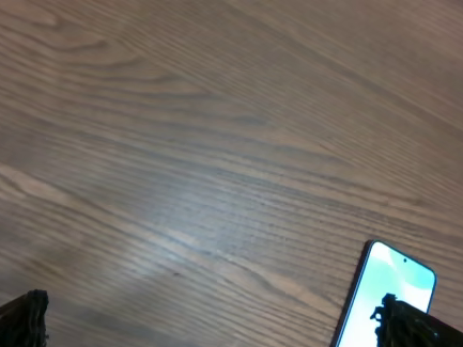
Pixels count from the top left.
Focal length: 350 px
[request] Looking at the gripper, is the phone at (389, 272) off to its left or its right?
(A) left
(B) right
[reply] B
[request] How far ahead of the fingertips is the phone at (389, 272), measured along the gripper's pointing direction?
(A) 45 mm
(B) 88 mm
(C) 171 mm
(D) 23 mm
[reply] C
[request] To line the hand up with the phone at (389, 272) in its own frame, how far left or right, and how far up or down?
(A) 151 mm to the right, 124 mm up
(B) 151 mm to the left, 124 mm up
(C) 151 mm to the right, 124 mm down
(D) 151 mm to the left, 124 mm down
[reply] C
